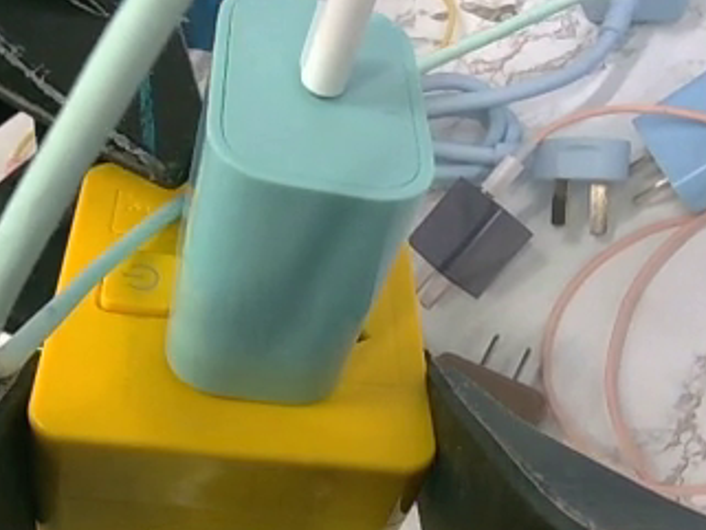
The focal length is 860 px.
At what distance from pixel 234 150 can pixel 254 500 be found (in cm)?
5.7

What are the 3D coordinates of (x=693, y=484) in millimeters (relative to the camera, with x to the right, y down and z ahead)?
(115, 75, 308)

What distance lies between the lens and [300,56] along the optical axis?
0.105m

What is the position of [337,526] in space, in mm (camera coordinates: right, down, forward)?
(-3, 40, 133)

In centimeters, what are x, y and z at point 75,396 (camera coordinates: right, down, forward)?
(-3.9, 1.9, 11.7)

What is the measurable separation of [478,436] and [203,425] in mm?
37

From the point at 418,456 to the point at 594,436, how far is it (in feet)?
0.697

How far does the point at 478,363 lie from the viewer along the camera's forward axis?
12.43 inches

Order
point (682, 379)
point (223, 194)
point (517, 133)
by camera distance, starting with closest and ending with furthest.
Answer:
point (223, 194) → point (682, 379) → point (517, 133)

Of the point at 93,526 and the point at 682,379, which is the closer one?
the point at 93,526

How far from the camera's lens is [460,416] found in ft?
0.389

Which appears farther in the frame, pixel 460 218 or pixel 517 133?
pixel 517 133

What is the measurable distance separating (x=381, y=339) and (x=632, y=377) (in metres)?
0.215

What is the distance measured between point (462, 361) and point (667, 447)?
0.075m

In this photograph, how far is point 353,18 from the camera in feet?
0.319

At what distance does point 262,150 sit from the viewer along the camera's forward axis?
95mm

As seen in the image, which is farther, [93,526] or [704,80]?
[704,80]

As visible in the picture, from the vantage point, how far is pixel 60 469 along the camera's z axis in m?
0.118

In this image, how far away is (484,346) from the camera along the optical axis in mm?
342

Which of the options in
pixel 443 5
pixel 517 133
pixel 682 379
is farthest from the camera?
pixel 443 5

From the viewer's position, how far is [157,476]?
0.121m

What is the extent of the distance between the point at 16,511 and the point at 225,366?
0.037m

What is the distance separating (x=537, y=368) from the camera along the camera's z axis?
335 mm
